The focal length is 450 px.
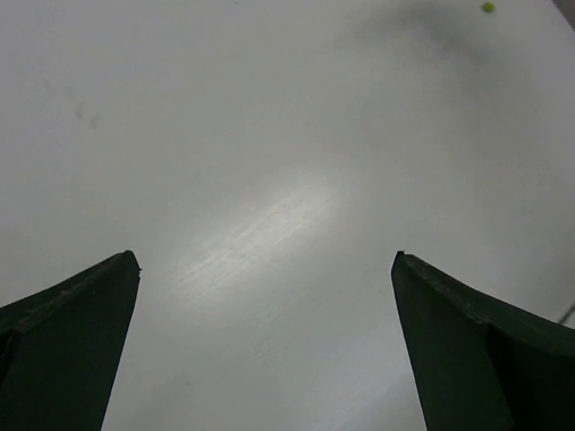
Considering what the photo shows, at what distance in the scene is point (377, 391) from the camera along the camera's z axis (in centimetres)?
44.2

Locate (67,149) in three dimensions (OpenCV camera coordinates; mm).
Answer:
(-204, -62, 407)

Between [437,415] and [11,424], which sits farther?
[437,415]

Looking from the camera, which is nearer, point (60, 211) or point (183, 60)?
point (60, 211)

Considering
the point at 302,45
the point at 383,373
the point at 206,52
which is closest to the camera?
the point at 383,373

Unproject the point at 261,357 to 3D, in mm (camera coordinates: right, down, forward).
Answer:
(-24, 132, 414)

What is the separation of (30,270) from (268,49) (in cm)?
34.0

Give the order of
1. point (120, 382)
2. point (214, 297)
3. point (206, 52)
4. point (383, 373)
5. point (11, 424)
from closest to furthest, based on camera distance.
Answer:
point (11, 424)
point (120, 382)
point (214, 297)
point (383, 373)
point (206, 52)

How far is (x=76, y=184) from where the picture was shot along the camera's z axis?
0.401 meters

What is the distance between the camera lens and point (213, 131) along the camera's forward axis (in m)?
0.461

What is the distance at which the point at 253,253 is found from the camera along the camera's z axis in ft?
1.441

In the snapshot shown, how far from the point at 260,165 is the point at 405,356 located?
25.0cm

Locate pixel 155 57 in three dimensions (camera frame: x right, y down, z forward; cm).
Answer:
(-13.9, -16.7, 46.2)

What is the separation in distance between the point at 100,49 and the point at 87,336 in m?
0.411

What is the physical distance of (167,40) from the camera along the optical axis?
1.548ft

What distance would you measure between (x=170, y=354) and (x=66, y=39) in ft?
1.061

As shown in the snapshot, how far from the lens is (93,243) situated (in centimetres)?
39.3

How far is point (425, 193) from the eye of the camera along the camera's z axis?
1.737 feet

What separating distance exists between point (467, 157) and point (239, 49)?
31.5cm

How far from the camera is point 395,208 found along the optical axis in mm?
509

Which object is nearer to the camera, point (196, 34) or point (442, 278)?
point (442, 278)

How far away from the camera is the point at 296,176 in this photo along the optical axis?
47.8 centimetres

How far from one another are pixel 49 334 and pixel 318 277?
37.2 cm
